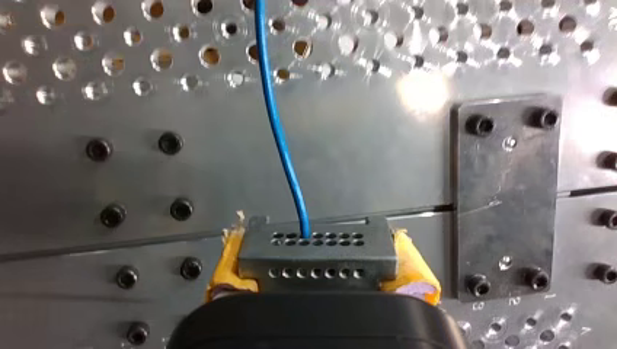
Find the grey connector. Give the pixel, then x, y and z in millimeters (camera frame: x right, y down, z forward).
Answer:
(316, 252), at (2, 17, 111)

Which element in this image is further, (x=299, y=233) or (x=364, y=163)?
(x=364, y=163)

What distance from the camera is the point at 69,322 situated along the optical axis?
0.697 feet

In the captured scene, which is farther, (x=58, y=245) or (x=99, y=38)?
(x=58, y=245)

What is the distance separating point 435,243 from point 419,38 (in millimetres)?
99

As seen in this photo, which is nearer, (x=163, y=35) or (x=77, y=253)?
(x=163, y=35)

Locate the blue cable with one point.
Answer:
[277,124]

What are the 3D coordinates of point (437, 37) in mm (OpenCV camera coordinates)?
(56, -66, 194)

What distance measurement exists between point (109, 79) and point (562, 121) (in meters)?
0.207

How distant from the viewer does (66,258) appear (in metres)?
0.204

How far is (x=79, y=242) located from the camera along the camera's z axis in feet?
0.666

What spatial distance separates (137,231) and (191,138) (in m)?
0.051

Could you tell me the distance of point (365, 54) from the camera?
0.194 metres

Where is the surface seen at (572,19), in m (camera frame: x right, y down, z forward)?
(0.118, -0.075, 0.198)

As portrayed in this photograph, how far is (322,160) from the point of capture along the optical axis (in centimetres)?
20.4

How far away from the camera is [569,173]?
0.714ft

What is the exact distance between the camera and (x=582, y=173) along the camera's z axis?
21.8 cm

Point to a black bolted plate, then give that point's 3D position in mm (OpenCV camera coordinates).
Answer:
(505, 197), at (94, 5, 212)

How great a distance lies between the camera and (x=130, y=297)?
0.696 feet

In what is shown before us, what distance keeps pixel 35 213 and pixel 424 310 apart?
18.6cm
